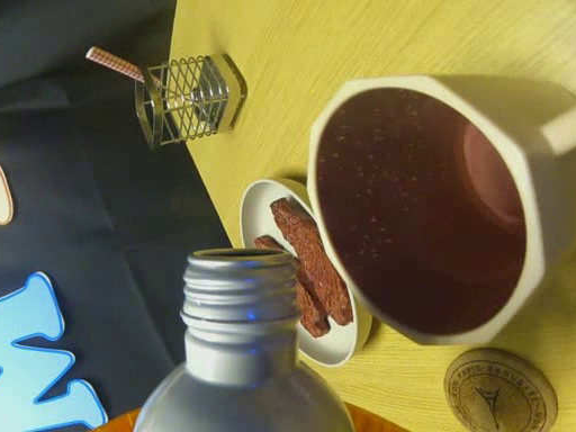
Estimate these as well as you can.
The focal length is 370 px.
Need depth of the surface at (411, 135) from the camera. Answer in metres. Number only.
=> 0.133
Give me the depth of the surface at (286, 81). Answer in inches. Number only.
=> 12.3
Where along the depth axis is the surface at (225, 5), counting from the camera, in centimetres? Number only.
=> 34.3
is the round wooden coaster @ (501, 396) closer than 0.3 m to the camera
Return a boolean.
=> true
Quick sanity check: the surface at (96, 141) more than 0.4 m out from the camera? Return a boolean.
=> true
